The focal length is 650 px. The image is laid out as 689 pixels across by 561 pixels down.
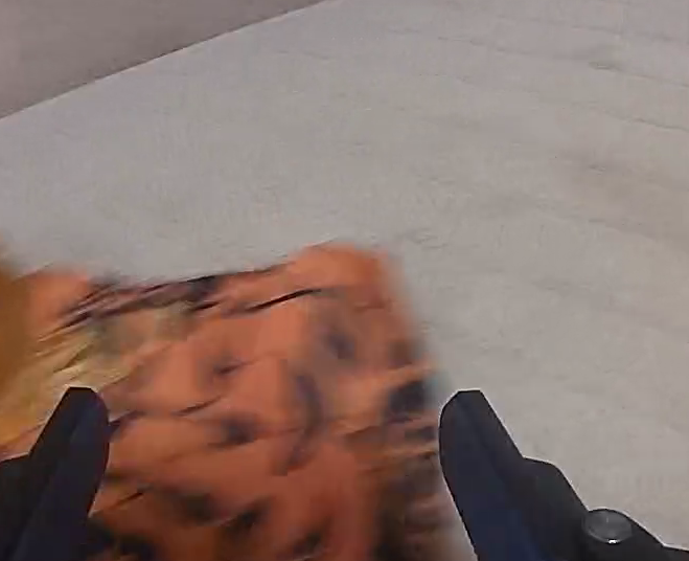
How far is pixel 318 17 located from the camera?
15.18 inches

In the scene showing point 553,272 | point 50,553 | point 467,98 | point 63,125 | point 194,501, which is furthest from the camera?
point 63,125

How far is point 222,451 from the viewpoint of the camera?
196 millimetres

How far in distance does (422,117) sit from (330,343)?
0.14 metres

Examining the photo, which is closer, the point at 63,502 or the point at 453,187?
the point at 63,502

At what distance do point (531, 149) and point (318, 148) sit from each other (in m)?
0.10

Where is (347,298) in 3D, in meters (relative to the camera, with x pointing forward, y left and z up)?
(0.216, -0.001, -0.006)

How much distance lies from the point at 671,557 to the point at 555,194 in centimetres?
19.2

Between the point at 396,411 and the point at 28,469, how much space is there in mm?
129

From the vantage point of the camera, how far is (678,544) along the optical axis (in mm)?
157

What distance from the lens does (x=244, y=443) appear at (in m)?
0.20

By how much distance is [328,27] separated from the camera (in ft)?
1.22

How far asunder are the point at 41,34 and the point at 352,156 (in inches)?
10.57

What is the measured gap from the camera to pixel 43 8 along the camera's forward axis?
38.4 cm

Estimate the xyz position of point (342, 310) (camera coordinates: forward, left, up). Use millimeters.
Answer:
(213, 1, -10)

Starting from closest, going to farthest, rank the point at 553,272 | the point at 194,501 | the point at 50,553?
the point at 50,553
the point at 194,501
the point at 553,272

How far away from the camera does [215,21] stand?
0.41 meters

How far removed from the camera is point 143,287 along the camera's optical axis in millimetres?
245

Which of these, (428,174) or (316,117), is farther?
(316,117)

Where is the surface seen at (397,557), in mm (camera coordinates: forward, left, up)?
(168, -16, -77)

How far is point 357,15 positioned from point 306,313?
239 mm

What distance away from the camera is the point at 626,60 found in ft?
0.95

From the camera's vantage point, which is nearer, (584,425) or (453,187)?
(584,425)
